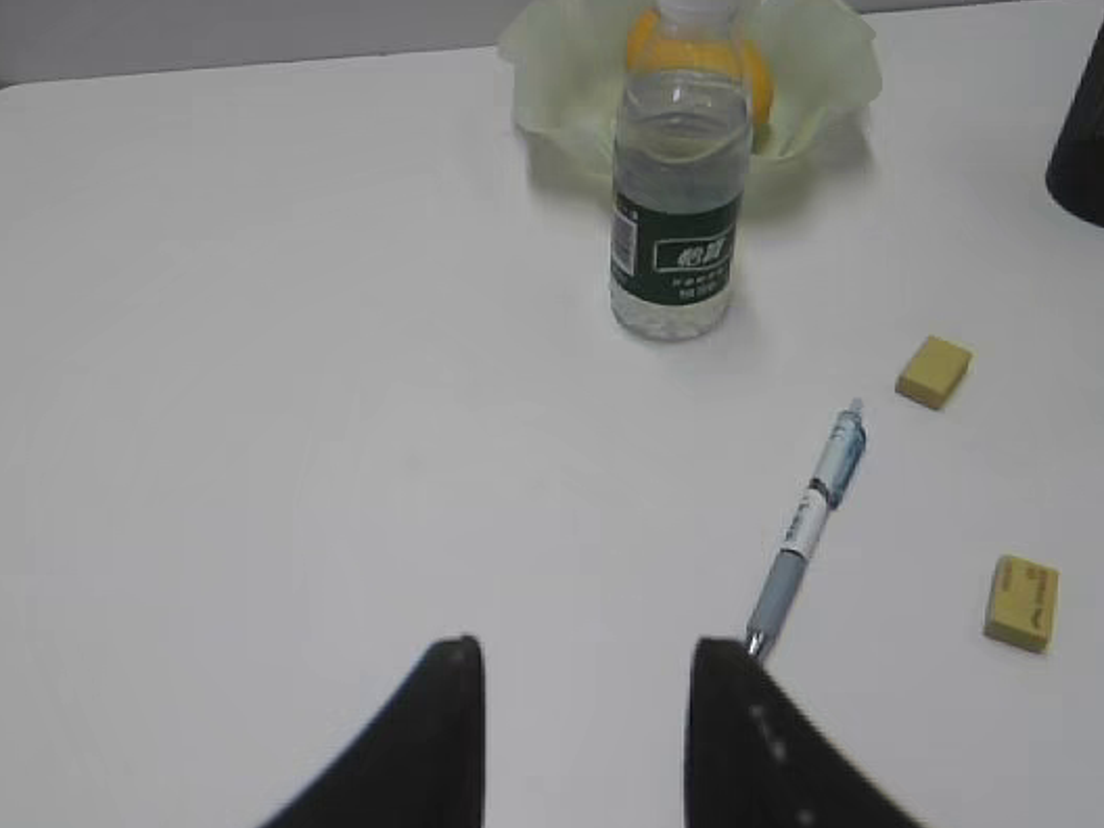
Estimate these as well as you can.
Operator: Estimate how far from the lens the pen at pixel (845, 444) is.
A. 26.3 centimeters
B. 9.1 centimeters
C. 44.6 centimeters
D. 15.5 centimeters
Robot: C.
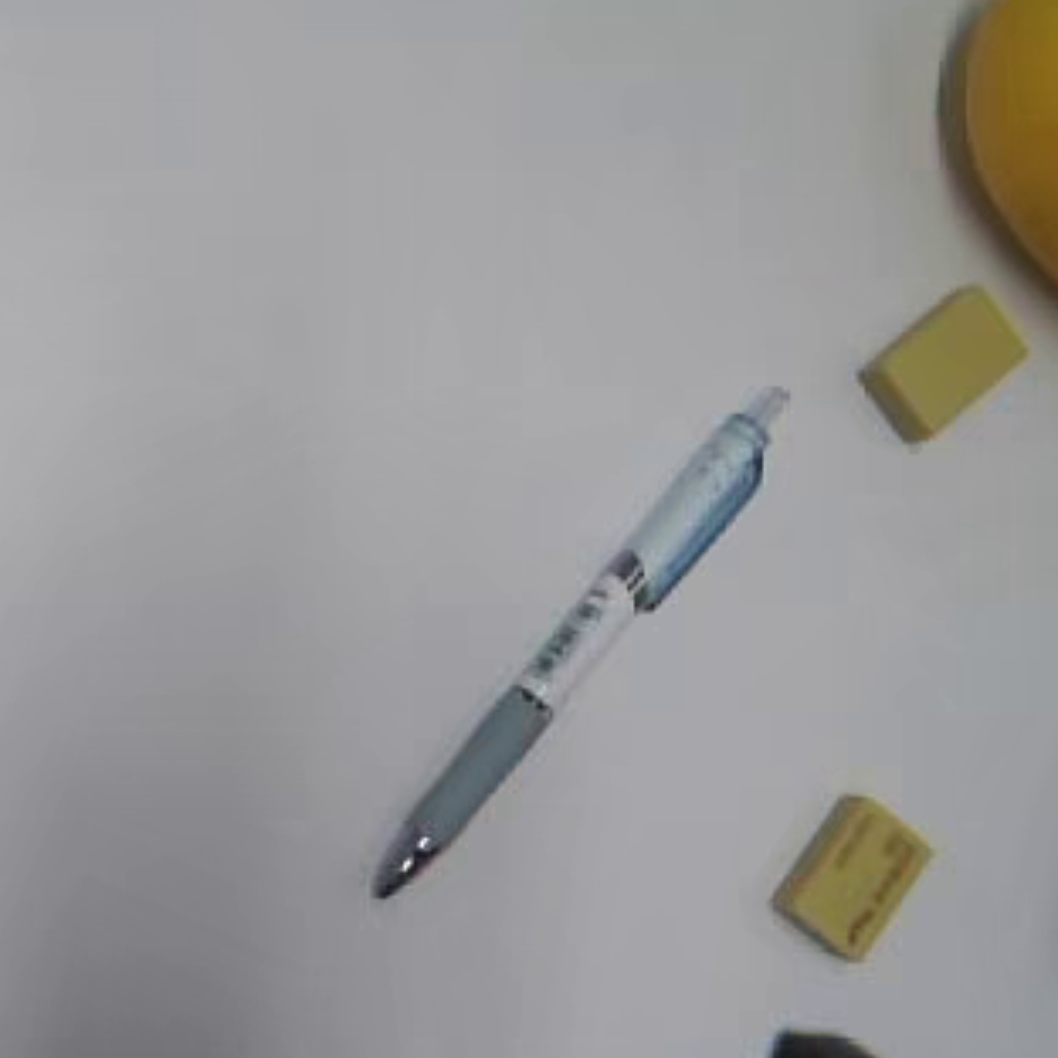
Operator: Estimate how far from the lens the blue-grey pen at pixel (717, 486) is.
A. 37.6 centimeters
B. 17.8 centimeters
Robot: A.
